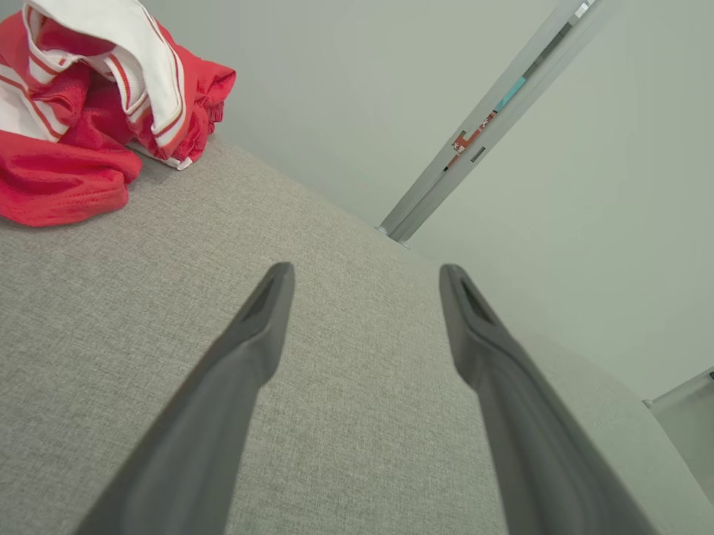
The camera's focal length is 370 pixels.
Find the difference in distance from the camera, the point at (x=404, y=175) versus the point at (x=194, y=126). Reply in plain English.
Compared with the point at (x=194, y=126), the point at (x=404, y=175) is farther from the lens by 40.4 cm.
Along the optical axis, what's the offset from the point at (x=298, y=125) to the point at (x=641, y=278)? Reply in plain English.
The depth gap between the point at (x=298, y=125) and the farther point at (x=641, y=278) is 16.7 cm.
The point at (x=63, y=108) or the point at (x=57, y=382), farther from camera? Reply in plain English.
Of the point at (x=63, y=108) and the point at (x=57, y=382), the more remote from the camera is the point at (x=63, y=108).
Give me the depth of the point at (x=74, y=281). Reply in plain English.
The point at (x=74, y=281) is at a depth of 20.2 cm.
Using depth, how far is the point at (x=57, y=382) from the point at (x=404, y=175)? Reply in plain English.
The distance of the point at (x=57, y=382) from the point at (x=404, y=175) is about 66.3 cm.
